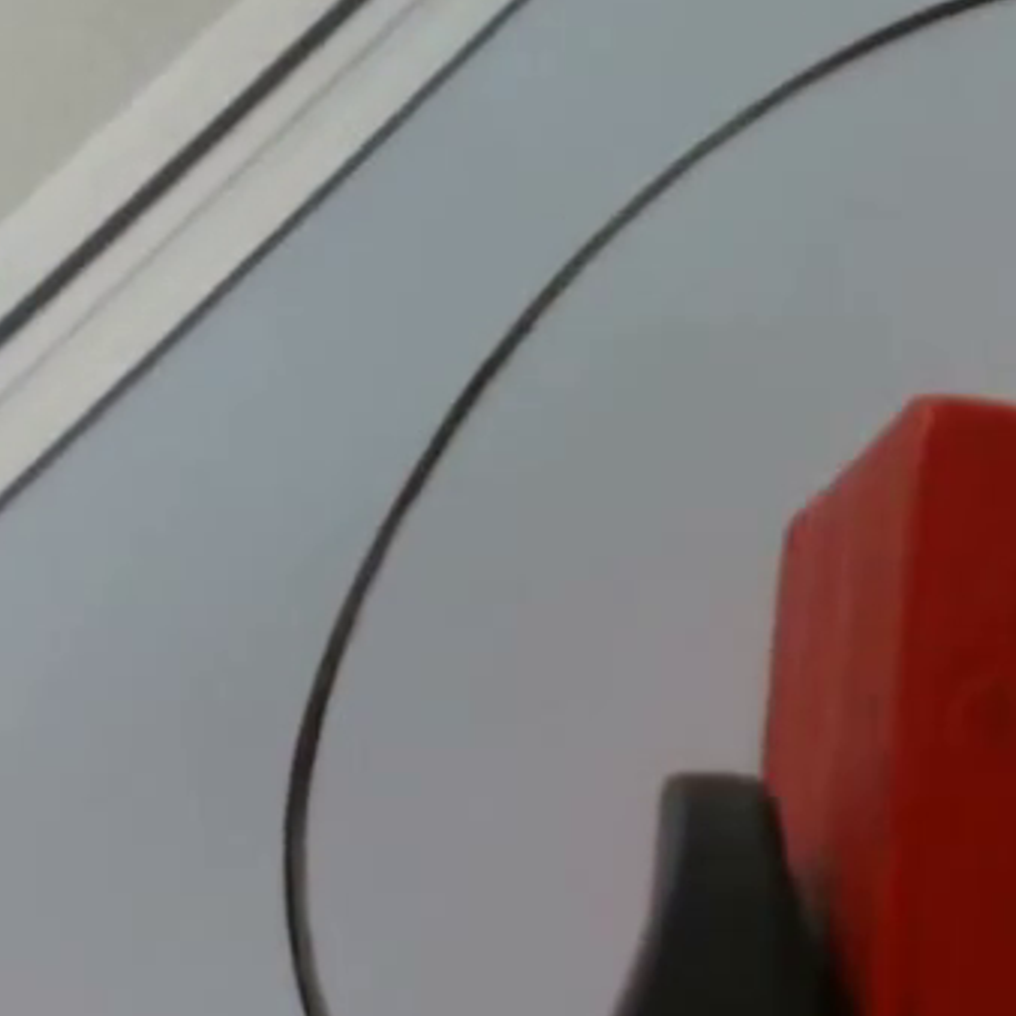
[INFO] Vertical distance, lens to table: 150 mm
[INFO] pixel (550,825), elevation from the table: 0 mm
